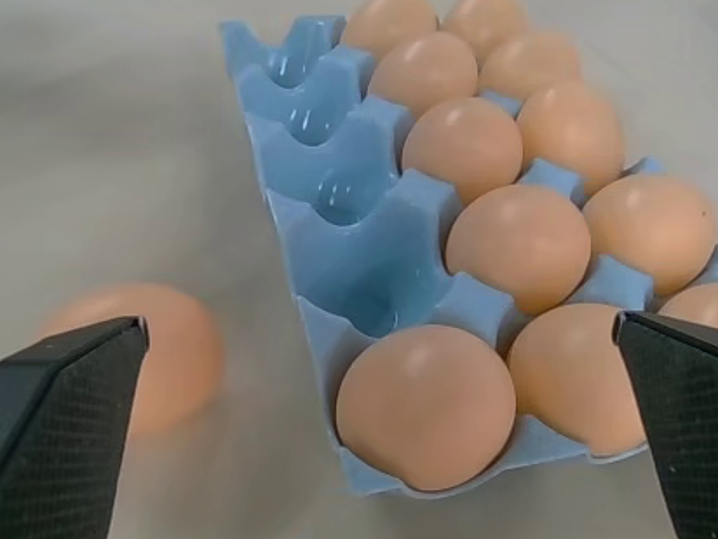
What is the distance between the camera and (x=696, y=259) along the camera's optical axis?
20.1cm

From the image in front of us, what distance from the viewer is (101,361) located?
8.5cm

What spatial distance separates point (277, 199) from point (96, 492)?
14.6 centimetres

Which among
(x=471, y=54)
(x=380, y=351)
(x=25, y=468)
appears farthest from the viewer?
(x=471, y=54)

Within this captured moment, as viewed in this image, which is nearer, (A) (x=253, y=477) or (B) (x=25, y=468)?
(B) (x=25, y=468)

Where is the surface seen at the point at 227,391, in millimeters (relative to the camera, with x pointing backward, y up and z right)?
(-198, -35, -38)

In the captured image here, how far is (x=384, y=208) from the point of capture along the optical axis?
0.211 m

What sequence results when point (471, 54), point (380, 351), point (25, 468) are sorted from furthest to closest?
point (471, 54) → point (380, 351) → point (25, 468)

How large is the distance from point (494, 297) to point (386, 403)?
51mm

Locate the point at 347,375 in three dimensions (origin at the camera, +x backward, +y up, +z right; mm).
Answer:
(-160, -25, -3)

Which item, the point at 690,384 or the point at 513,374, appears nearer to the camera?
the point at 690,384

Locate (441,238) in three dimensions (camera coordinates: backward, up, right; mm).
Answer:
(-209, 9, 25)

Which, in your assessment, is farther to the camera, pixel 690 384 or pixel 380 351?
pixel 380 351

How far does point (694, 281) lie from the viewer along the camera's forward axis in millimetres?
206

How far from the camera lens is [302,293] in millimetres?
204

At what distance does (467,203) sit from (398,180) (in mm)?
27

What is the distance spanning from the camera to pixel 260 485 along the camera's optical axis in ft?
0.578

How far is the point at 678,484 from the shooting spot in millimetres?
86

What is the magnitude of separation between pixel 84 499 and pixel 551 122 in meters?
0.202

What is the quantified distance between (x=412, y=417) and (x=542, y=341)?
42 millimetres

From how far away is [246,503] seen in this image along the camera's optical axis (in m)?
0.172

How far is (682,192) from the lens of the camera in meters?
0.212

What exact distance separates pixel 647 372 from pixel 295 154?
0.169 m
